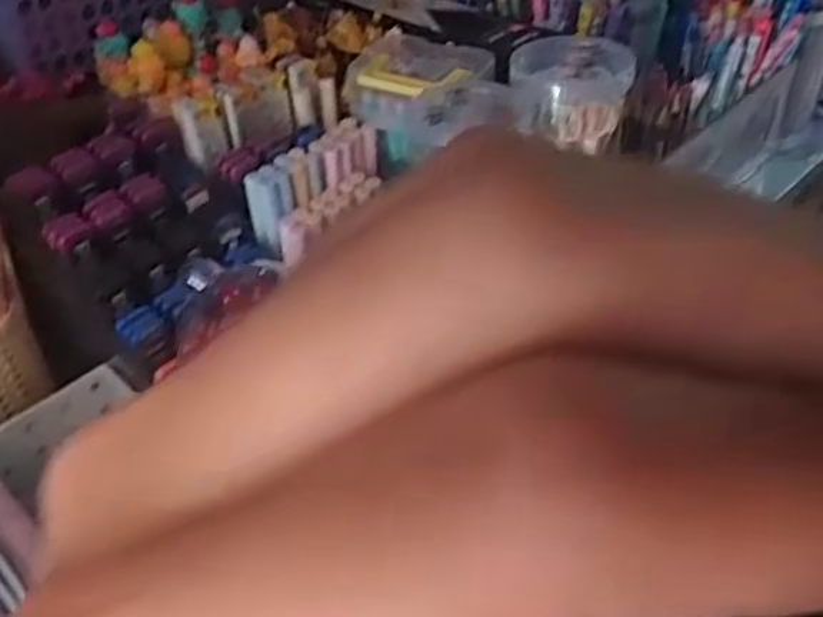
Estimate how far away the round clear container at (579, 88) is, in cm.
46.7
